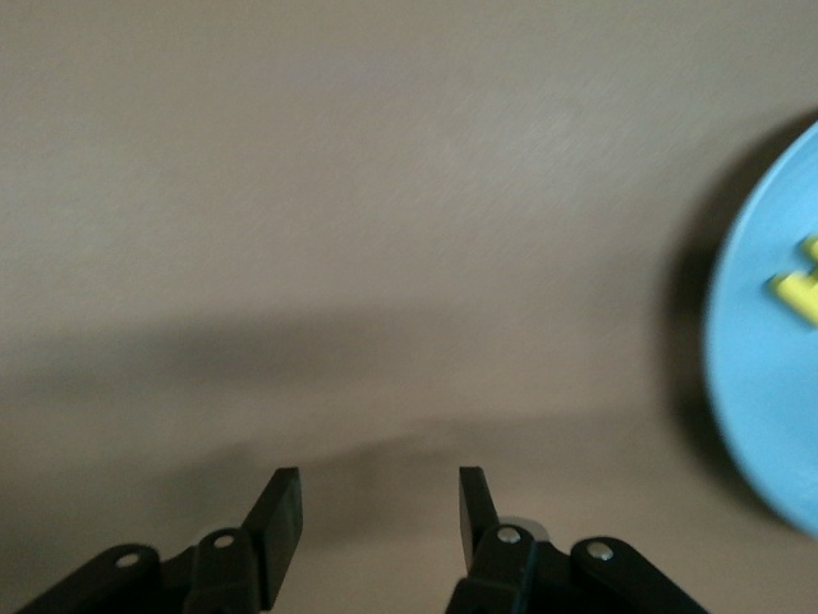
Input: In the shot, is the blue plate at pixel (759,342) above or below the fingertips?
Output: Above
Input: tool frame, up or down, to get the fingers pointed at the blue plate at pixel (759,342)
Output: Up
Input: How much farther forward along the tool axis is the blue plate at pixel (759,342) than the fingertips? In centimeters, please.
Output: 5.0 cm
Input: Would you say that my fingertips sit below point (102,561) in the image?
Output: No
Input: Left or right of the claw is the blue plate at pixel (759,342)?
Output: Right
